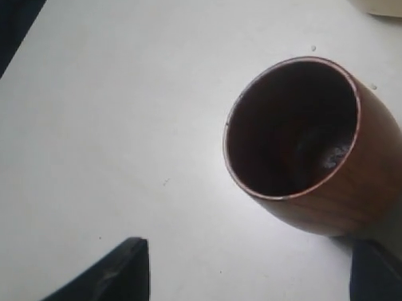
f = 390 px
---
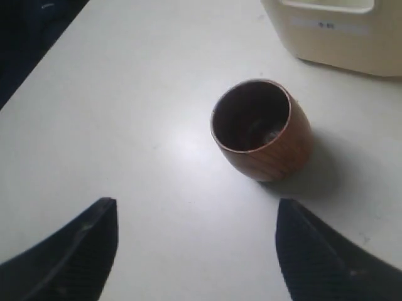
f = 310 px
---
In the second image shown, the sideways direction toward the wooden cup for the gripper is right.
